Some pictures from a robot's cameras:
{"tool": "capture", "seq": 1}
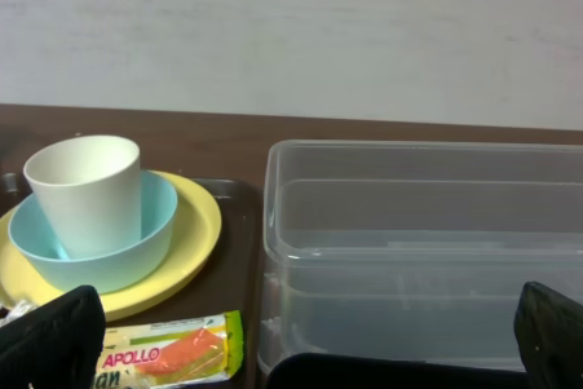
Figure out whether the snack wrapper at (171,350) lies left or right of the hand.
Left
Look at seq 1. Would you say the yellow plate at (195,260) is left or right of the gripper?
Left
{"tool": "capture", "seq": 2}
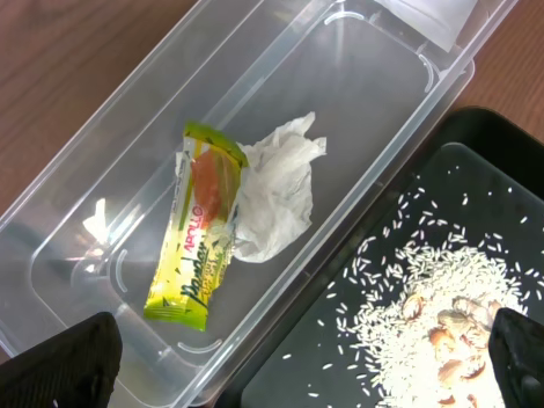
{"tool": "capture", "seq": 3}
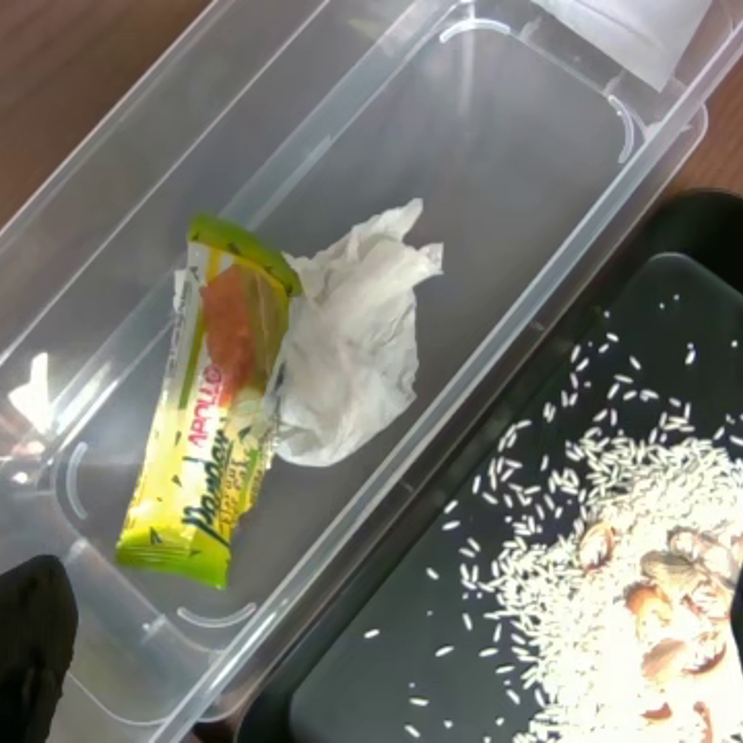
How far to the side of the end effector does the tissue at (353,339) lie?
1.5 centimetres left
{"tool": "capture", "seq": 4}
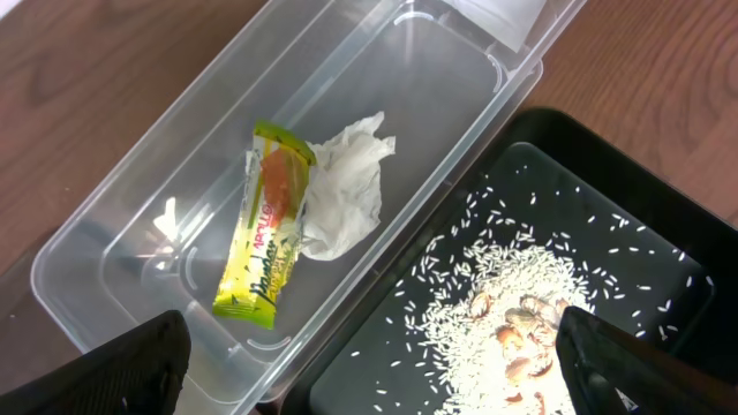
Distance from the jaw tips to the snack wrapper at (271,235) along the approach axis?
13.8 centimetres
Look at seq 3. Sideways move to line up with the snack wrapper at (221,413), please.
6.1 centimetres left
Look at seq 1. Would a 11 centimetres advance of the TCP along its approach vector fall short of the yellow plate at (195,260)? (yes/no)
Yes
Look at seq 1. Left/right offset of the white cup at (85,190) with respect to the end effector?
14.4 centimetres left
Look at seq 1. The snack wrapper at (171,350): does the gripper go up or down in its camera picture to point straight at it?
Down
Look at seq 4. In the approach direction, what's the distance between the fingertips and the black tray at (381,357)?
12.0 centimetres
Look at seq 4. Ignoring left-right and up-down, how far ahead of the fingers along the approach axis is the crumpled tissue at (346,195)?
16.4 centimetres
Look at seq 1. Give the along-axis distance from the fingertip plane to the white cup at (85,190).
17.3 centimetres
